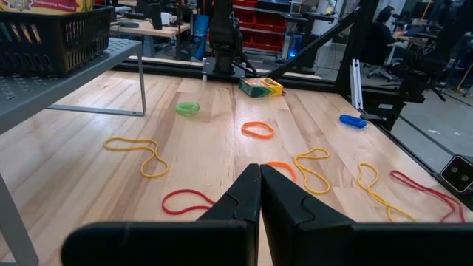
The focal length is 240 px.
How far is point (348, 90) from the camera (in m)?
0.717
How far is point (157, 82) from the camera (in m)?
0.631
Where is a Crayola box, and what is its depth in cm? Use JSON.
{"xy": [261, 87], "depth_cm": 61.7}
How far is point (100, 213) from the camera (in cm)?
25.8
